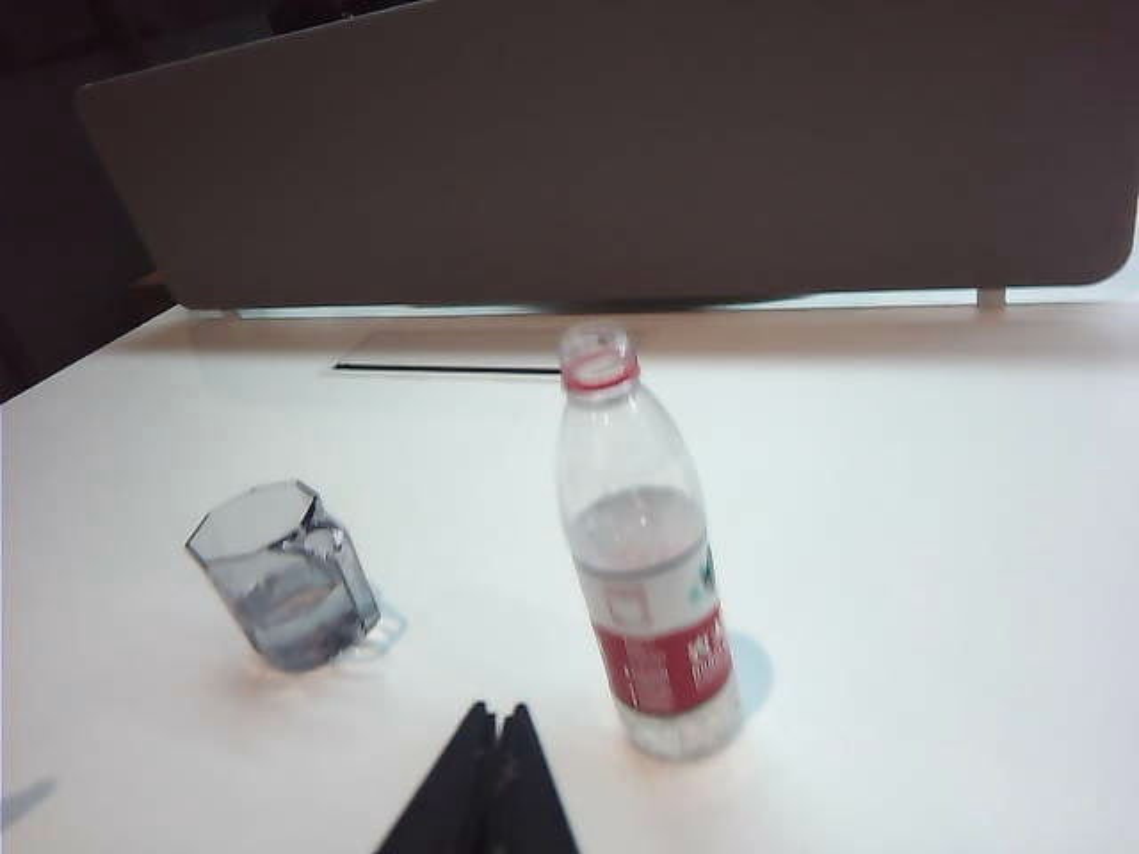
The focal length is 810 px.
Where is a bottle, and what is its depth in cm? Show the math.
Location: (630, 502)
Edge pixels: (571, 553), (706, 528)
Size in the image = sqrt((706 - 571)^2 + (553 - 528)^2) = 137 px
Real size: about 5.9 cm
Distance = focal length * real size / size in the image = 810 * 5.9 / 137 = 34.9 cm
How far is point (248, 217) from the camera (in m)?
1.045
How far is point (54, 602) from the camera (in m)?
0.665
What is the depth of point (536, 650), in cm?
49.5
